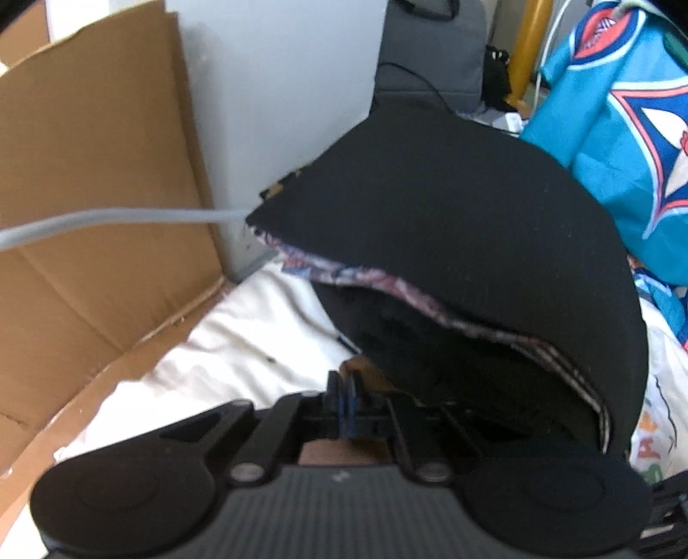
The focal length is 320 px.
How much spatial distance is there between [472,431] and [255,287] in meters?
0.18

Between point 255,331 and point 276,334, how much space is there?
1.4cm

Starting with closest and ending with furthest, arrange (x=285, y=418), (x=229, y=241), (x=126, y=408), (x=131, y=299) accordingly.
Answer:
(x=285, y=418) → (x=126, y=408) → (x=131, y=299) → (x=229, y=241)

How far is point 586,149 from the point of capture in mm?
214

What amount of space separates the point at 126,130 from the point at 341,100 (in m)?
0.18

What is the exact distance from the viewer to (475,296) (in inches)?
4.28

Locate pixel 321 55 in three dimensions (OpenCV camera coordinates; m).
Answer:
(-0.015, -0.178, 0.184)

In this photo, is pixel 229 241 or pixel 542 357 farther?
pixel 229 241

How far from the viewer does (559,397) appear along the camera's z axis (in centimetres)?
10.0

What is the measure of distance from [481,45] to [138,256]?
2.359 ft

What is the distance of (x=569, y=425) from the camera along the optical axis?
0.10m

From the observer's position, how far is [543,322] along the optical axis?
101mm

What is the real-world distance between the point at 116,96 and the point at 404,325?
0.16 meters

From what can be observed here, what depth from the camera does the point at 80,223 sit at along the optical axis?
9.9cm

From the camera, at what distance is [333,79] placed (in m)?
0.21

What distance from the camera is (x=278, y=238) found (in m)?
0.16

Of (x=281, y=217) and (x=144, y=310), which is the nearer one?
(x=281, y=217)

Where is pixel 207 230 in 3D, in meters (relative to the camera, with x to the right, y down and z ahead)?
(-0.091, -0.046, 0.200)

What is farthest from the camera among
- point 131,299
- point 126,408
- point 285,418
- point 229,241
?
point 229,241

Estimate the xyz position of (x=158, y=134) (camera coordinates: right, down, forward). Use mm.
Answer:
(-90, -80, 122)

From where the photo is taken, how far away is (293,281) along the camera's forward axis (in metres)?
0.23

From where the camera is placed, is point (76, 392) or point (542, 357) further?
point (76, 392)

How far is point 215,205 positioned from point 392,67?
1.391ft
